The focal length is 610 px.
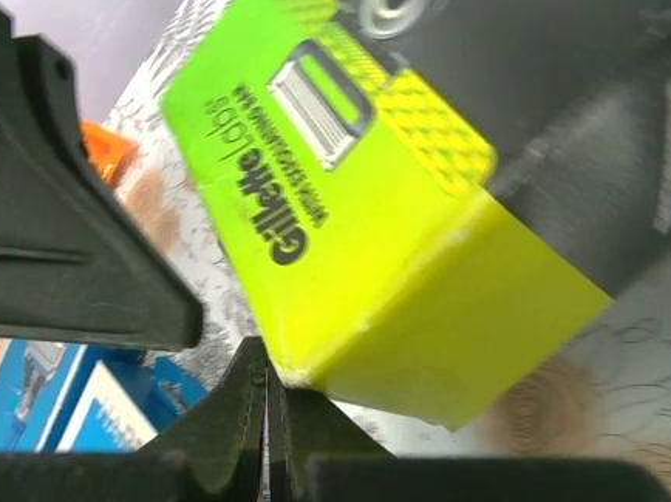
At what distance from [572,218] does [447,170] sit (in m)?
0.021

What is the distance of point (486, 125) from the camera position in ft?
0.296

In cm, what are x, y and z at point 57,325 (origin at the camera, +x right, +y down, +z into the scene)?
(-7.5, 2.0, 15.8)

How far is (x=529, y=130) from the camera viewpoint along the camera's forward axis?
0.283 ft

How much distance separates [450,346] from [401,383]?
11mm

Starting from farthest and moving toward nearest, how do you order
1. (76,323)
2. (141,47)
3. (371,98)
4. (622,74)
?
1. (141,47)
2. (76,323)
3. (371,98)
4. (622,74)

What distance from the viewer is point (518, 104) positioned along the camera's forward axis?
3.48 inches

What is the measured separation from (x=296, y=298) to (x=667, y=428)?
0.401 ft

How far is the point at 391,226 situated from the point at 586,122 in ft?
0.098

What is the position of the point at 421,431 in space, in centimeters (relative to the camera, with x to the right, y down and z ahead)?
(2.9, 6.3, 21.2)

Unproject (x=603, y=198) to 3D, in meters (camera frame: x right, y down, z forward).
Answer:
(0.040, -0.008, 0.095)

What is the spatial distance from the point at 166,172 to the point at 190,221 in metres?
0.054

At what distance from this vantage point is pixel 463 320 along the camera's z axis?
0.103m

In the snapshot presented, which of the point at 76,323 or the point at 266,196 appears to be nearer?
the point at 266,196

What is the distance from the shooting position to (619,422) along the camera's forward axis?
17.5 centimetres

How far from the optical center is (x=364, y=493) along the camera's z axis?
3.2 centimetres

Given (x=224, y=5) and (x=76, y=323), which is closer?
(x=76, y=323)

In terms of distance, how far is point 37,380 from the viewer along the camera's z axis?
33.3 centimetres

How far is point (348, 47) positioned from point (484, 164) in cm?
4.0

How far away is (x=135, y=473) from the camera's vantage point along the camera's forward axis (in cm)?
3.2

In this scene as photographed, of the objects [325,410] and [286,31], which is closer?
[325,410]

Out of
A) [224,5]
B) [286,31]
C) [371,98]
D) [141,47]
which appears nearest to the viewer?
[371,98]

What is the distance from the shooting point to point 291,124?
4.63 inches
